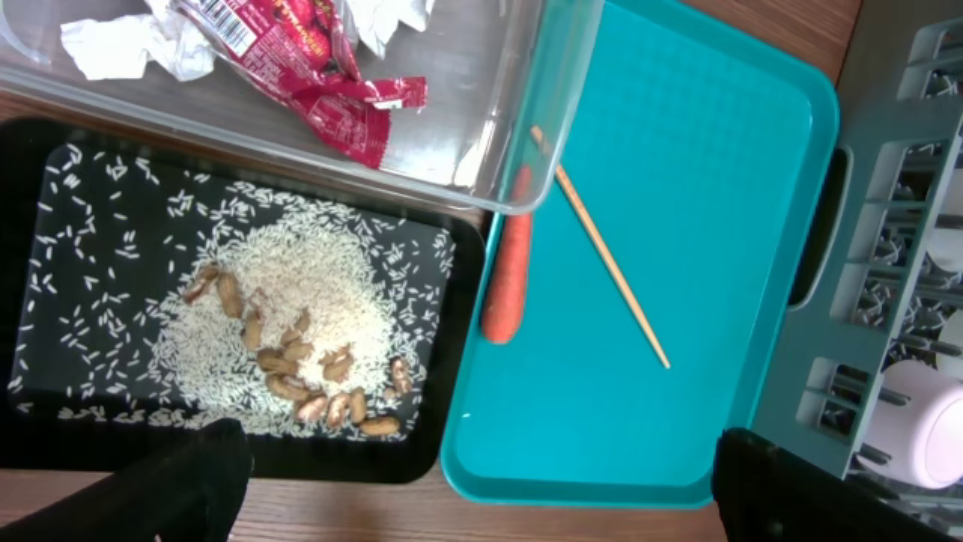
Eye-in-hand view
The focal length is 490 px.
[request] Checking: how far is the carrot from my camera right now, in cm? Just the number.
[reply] 35
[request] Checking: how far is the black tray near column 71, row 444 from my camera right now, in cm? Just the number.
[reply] 29
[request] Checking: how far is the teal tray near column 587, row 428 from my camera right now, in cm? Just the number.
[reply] 42
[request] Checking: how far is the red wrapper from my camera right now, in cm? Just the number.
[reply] 27
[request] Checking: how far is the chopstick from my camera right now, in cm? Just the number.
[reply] 31
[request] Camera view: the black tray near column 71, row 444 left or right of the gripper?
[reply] left
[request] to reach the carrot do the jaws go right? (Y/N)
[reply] Y
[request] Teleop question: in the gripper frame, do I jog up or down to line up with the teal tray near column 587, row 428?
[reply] down
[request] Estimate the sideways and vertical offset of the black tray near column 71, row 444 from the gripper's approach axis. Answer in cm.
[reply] left 25; down 15
